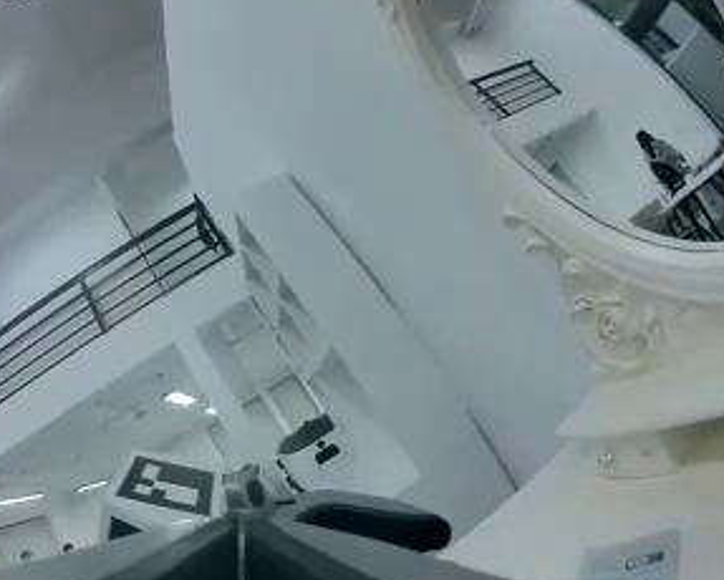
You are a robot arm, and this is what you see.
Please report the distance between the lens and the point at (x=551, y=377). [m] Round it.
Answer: 0.8
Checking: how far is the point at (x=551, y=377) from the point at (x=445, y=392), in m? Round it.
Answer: 0.5
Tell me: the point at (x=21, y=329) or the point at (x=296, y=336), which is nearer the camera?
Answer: point at (x=296, y=336)
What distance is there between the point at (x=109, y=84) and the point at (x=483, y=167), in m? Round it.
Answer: 4.3
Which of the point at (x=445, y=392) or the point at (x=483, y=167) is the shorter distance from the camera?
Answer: point at (x=483, y=167)
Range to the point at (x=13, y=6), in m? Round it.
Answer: 2.1
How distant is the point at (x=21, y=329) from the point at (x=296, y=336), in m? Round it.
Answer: 3.4
